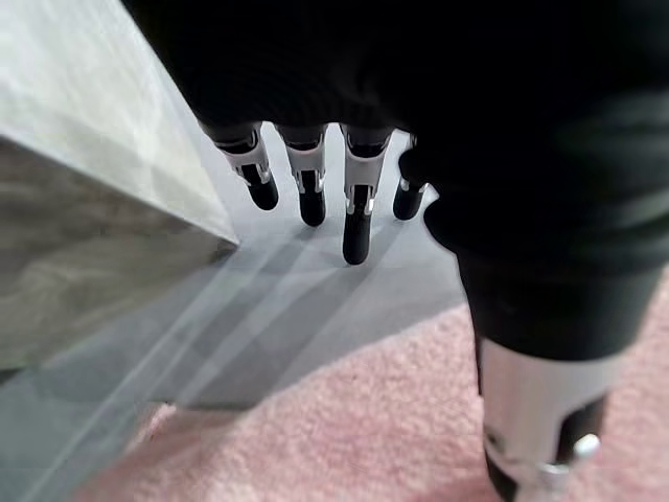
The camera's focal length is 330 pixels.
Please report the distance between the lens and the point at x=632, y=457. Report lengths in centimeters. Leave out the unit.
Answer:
10.5
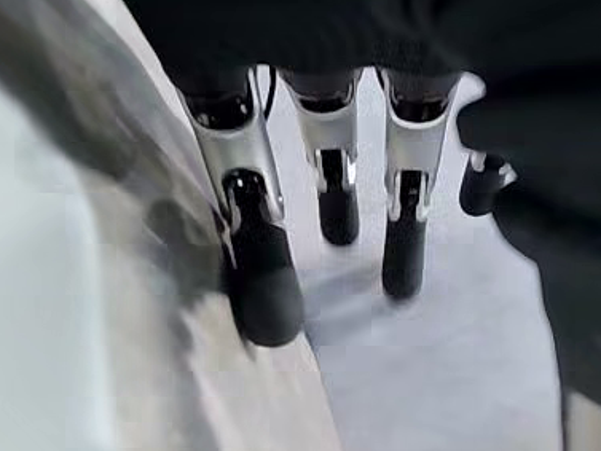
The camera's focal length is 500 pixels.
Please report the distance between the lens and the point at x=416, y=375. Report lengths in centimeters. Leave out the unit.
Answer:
14.0
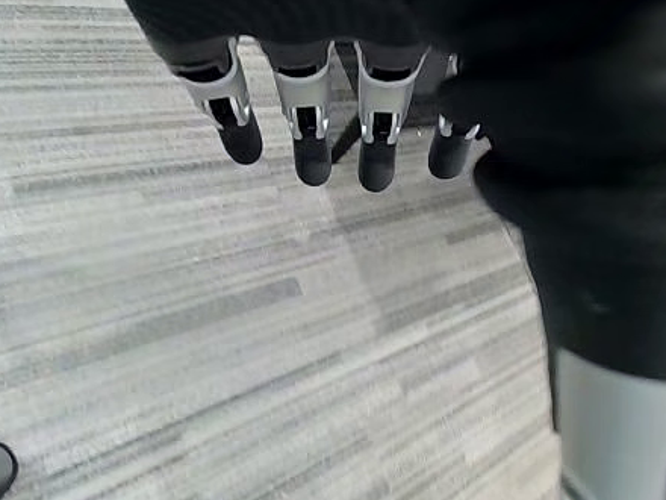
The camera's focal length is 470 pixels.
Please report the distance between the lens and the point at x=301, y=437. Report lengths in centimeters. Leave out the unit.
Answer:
61.6
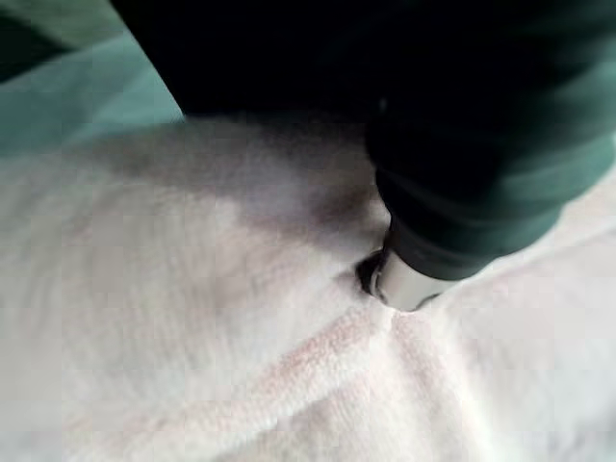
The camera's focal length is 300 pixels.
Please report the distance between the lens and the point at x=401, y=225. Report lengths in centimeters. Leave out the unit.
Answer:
7.4
